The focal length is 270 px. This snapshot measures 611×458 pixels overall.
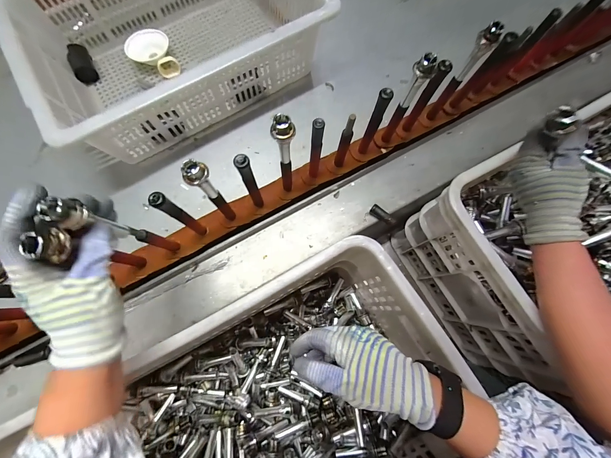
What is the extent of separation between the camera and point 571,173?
0.314 m

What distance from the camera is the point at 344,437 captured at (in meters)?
0.457

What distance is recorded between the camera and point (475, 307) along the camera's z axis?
1.498 feet

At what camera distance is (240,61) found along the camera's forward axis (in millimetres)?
439

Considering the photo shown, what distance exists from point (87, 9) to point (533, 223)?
2.931 feet

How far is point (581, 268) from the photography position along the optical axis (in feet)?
0.975

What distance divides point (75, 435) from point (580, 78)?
43.30 inches

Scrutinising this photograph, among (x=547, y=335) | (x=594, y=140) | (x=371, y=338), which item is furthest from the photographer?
(x=594, y=140)

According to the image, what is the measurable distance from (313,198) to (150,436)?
1.661 feet

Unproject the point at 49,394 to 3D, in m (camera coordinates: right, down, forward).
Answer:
(-0.212, 0.137, 0.219)

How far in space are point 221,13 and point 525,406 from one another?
897 mm

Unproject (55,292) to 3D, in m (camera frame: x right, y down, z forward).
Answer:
(-0.200, 0.051, 0.212)

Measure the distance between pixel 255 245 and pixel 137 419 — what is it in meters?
0.395

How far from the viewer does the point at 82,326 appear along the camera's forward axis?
224 mm

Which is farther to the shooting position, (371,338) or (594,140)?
(594,140)

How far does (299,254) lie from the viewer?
0.453m

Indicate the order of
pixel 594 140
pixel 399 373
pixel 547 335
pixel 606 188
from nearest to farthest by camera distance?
pixel 399 373 < pixel 547 335 < pixel 606 188 < pixel 594 140

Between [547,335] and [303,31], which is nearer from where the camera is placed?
[547,335]

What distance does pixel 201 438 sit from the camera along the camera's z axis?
476mm

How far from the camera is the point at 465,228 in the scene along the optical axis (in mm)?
368

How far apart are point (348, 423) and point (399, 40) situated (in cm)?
92.2

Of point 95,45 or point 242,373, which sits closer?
point 242,373

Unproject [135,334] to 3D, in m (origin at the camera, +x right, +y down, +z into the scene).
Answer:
(-0.262, 0.162, 0.409)
